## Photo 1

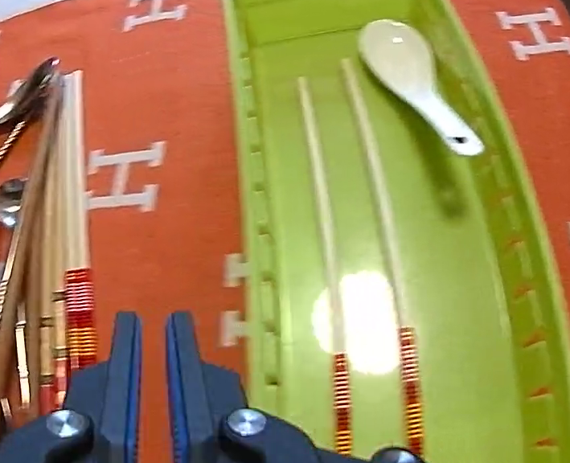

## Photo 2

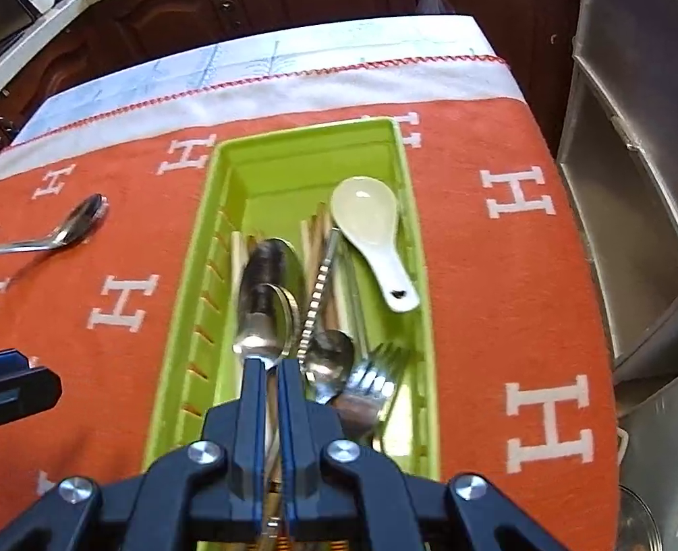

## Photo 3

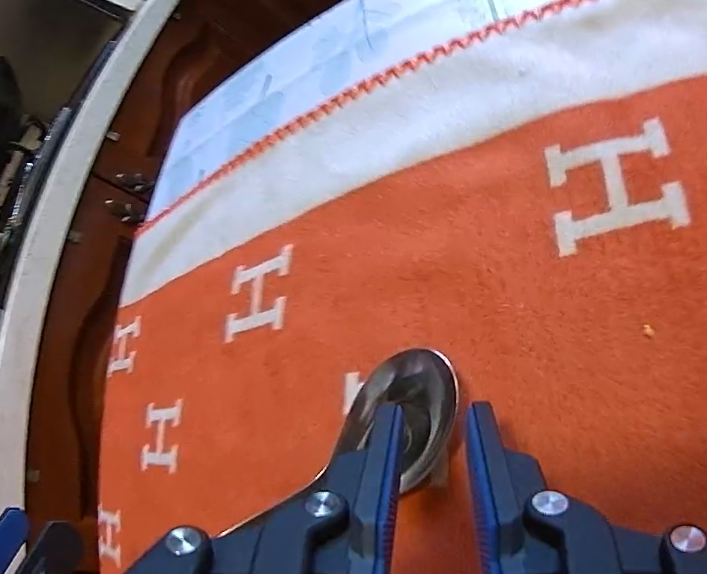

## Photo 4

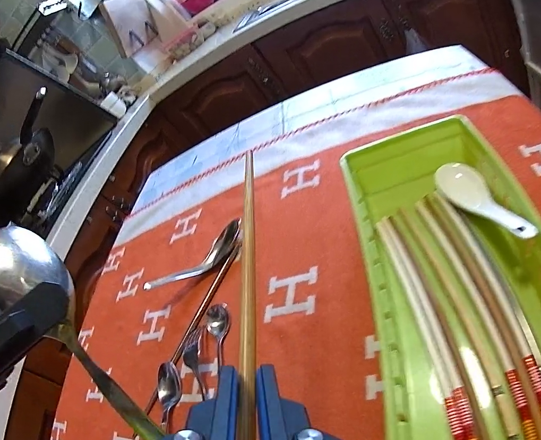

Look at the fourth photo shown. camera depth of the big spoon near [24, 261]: 118 mm
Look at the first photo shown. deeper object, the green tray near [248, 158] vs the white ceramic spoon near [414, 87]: the white ceramic spoon
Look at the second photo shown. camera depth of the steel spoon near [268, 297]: 200 mm
